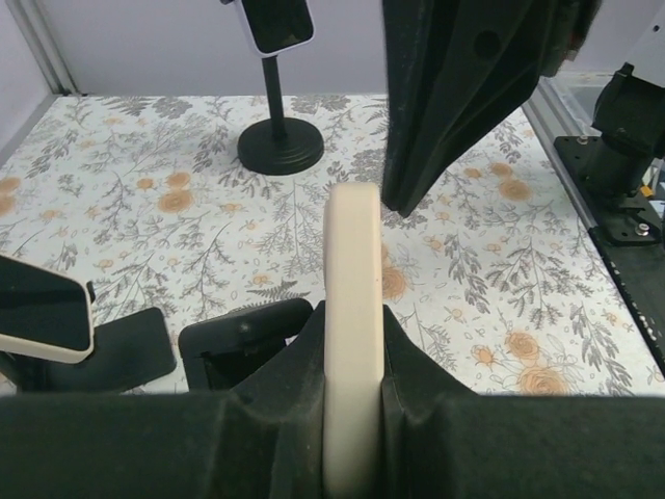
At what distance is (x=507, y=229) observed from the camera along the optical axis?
1.603 ft

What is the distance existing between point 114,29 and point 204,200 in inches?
14.76

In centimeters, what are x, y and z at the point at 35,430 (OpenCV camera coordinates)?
(-2.2, 1.3, 3.4)

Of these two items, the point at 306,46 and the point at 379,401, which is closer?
the point at 379,401

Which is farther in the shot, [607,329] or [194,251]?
[194,251]

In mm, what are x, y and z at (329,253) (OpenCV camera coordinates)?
(0, 1, 98)

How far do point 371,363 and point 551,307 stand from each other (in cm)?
38.8

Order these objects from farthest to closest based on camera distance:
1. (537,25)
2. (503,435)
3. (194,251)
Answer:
(194,251) → (537,25) → (503,435)

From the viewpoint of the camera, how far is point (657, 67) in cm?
39.6

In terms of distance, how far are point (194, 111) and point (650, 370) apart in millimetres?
646

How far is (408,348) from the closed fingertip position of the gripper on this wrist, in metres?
0.050

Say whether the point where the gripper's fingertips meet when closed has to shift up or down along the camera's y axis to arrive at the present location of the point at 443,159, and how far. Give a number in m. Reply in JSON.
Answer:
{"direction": "up", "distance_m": 0.057}

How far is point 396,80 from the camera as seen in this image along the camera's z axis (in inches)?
6.16

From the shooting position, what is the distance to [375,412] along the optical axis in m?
0.082

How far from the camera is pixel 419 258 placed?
18.24 inches

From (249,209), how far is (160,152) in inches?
6.93

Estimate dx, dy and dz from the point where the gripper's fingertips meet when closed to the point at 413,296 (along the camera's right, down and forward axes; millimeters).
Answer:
(70, 26, 281)

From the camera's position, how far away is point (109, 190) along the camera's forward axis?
0.551 meters

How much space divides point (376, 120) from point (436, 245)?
0.839 ft

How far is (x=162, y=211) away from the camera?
523mm

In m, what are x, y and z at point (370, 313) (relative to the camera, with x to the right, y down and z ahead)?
(0.008, 0.013, 0.090)

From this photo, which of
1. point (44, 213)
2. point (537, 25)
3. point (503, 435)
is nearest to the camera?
point (503, 435)

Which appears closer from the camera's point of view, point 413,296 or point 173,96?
point 413,296

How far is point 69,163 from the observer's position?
0.591 metres

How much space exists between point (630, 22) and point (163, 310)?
2.646 feet

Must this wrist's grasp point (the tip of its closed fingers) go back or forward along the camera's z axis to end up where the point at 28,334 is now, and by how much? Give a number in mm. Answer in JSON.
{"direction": "forward", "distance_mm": 147}

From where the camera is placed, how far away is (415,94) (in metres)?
0.154
